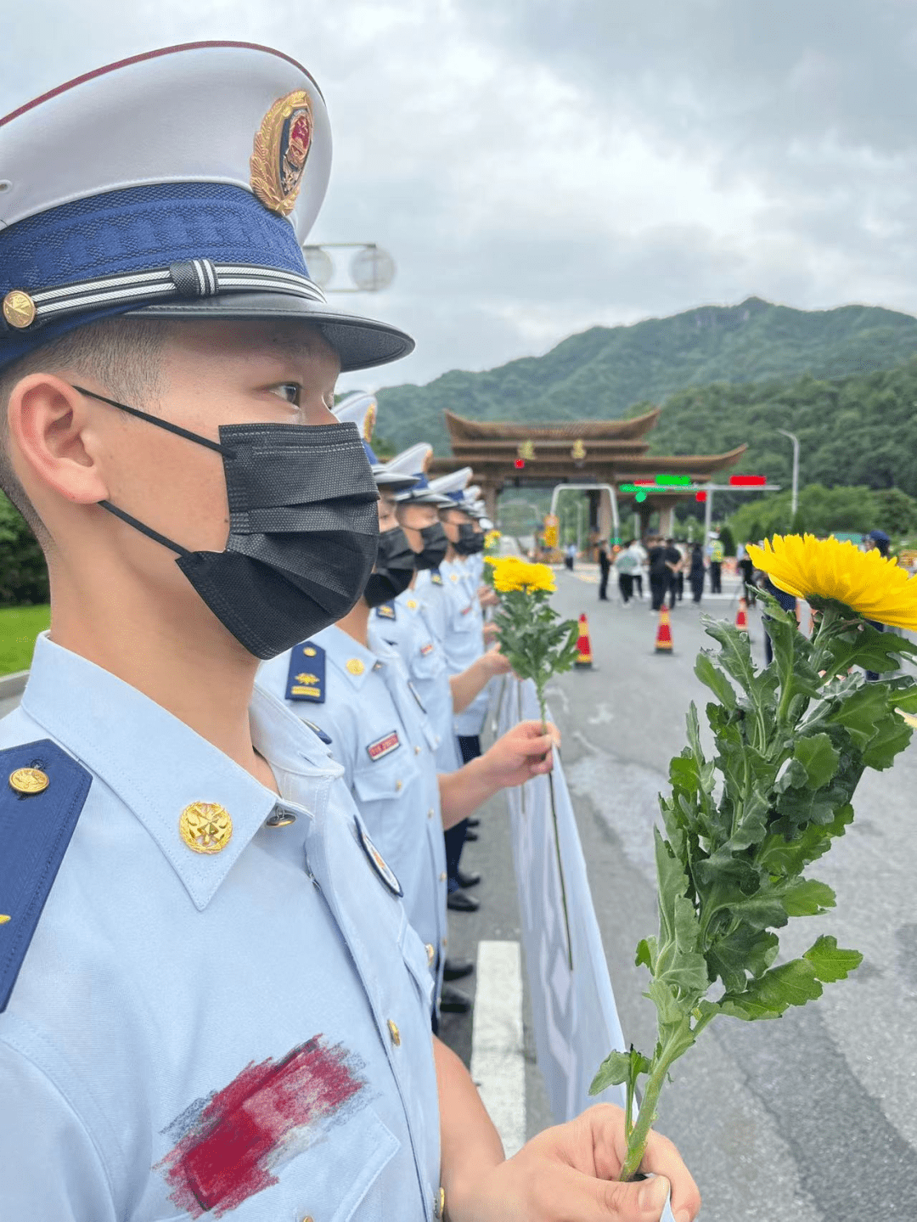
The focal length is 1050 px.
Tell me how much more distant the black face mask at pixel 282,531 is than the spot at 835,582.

The black face mask at pixel 282,531 is farther by 78 millimeters.

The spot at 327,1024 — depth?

Close to 530 millimeters.

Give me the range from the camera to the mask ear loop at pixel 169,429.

It's 529 millimeters away.

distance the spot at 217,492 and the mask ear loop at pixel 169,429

Somewhere around 39 millimeters.

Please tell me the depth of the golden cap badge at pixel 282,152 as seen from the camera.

Around 592 millimeters.

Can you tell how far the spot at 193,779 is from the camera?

That's 534 millimeters.

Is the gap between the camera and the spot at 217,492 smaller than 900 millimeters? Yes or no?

Yes.

